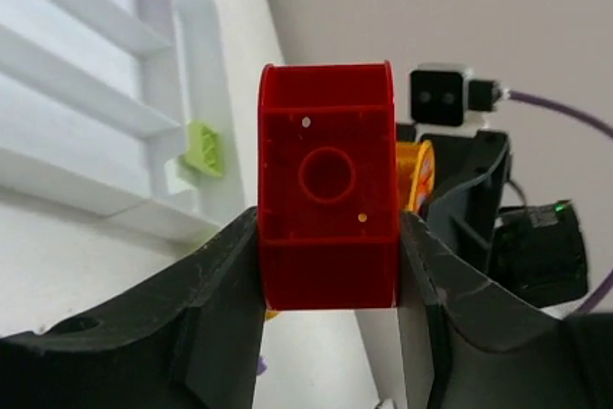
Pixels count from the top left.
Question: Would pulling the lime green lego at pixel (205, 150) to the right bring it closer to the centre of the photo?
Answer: yes

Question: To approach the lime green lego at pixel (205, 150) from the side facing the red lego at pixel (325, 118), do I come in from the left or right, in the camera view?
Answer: right

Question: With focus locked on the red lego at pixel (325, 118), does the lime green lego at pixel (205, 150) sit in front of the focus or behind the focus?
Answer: behind the focus

